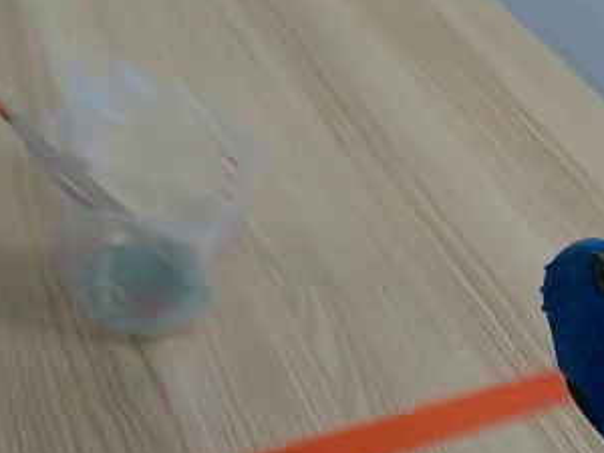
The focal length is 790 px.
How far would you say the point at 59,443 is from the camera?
0.317 meters

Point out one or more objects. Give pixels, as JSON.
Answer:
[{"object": "measuring cup", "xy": [145, 214]}]

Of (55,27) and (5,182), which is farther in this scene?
(55,27)

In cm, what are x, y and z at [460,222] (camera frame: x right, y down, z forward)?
(9.3, -0.2, 46.8)

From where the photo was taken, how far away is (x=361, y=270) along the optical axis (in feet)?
1.390

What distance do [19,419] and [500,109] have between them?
0.391 metres

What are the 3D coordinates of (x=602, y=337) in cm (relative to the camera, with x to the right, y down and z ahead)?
(3.7, 1.4, 9.7)

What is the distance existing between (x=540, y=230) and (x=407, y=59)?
0.185 metres

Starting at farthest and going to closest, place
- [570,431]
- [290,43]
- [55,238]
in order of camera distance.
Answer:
[290,43] → [55,238] → [570,431]

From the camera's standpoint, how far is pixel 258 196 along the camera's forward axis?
1.490 feet

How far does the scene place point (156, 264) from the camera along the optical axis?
32.8 centimetres

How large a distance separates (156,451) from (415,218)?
0.698ft

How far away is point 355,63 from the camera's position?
576mm

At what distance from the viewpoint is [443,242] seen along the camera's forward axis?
1.483ft

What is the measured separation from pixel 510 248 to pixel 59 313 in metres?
0.253

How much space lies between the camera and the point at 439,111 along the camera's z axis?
1.805 feet

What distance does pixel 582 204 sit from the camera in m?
0.501

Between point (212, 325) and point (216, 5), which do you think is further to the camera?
point (216, 5)
